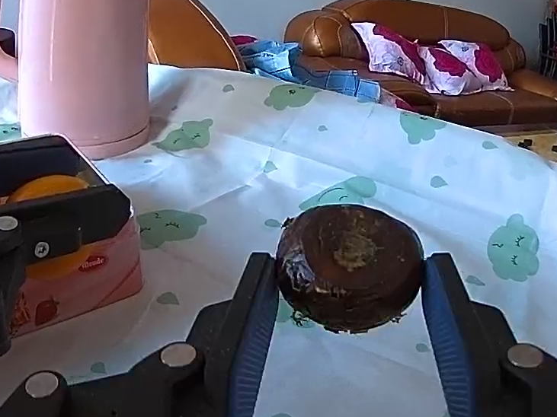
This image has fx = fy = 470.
Q1. After rotating the image 180 degrees, does the dark brown wrinkled fruit @ (x=351, y=265) appear to the left of the tall pink kettle @ (x=76, y=65)?
A1. yes

Q2. In a NumPy image array indexed as img[row, col] with row 0 at the top, is the row index of the dark brown wrinkled fruit @ (x=351, y=265) larger than that of the tall pink kettle @ (x=76, y=65)?
A2. yes

Q3. Which half of the photo, left or right, would you crop off to get rid of the tall pink kettle @ (x=76, y=65)?
A3. left

